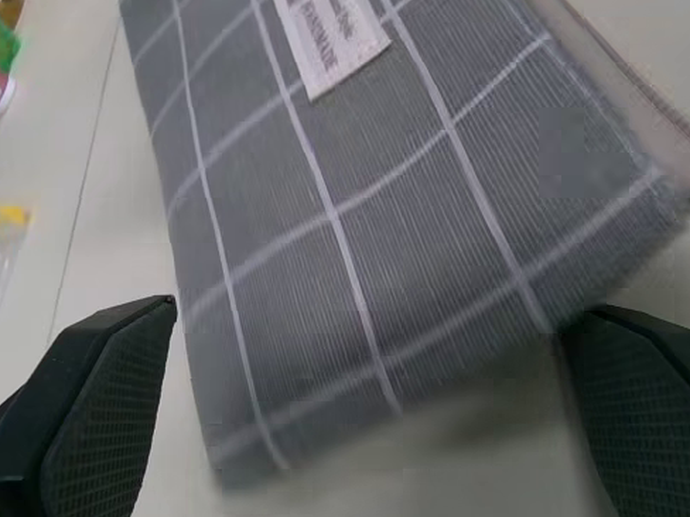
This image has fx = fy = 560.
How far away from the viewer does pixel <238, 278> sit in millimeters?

around 134 mm

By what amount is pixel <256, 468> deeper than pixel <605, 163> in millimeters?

around 36 mm

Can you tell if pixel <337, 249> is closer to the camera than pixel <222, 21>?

yep

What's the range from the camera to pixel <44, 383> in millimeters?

around 64 mm

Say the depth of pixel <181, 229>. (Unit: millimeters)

around 157 mm

